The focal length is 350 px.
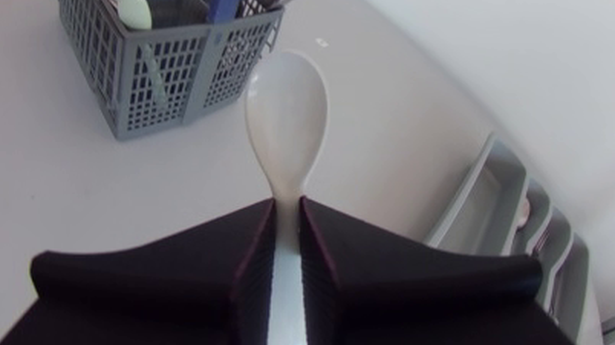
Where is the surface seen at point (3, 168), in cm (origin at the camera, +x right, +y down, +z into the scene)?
(-24.0, 1.0, 20.0)

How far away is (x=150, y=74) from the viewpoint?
0.223m

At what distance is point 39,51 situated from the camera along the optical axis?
26.7 centimetres

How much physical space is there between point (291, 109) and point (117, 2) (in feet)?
0.590

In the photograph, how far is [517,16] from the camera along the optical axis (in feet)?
1.727

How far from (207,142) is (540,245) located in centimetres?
49.2

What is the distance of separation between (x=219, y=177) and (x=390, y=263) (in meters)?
0.261

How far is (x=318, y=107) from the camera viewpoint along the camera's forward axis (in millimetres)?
102

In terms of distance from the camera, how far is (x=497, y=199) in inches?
18.20

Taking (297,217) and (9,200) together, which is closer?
(297,217)

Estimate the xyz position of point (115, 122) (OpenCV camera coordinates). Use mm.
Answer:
(-155, -36, 249)

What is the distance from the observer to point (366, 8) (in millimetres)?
673

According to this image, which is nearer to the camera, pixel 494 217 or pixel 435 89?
pixel 494 217

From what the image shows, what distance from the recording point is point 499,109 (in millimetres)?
635

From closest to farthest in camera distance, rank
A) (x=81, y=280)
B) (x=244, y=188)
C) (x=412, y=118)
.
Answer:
(x=81, y=280) < (x=244, y=188) < (x=412, y=118)

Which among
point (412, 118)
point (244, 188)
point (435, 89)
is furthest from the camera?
point (435, 89)

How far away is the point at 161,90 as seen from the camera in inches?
9.73

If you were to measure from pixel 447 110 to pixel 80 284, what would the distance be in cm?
60.3

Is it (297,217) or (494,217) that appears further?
(494,217)

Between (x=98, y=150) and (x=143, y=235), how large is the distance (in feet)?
0.279

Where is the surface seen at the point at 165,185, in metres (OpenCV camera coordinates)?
(-0.116, 0.013, 0.270)

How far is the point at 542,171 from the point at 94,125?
0.784m

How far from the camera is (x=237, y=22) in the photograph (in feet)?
0.776
